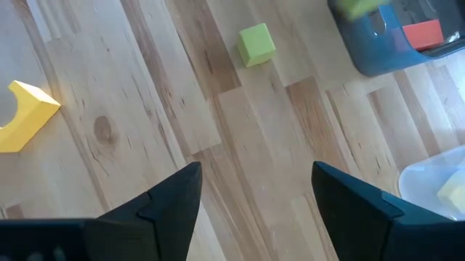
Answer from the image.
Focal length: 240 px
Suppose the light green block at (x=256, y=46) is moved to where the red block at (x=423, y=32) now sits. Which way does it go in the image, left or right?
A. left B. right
B.
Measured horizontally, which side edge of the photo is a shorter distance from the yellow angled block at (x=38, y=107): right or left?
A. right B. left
B.
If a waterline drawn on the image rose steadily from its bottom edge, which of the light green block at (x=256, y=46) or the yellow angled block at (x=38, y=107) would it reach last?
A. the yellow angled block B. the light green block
B.
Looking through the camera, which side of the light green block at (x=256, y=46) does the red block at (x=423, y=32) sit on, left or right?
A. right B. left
A.
